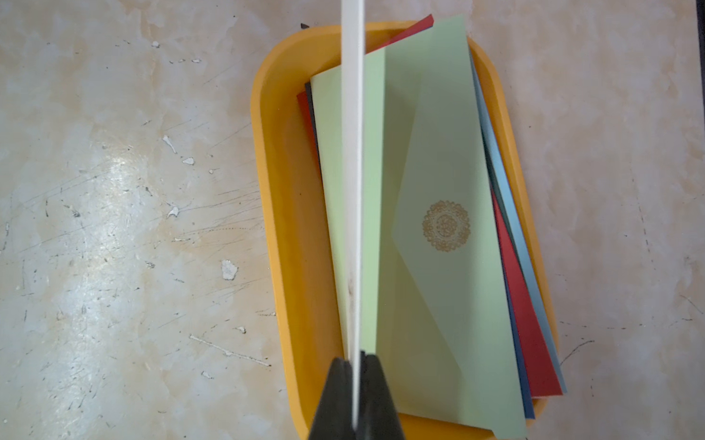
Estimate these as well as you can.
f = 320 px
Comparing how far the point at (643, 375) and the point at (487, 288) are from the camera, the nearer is the point at (487, 288).
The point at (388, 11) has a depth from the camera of 26.8 centimetres.
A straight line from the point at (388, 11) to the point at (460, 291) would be 22.7 centimetres long.
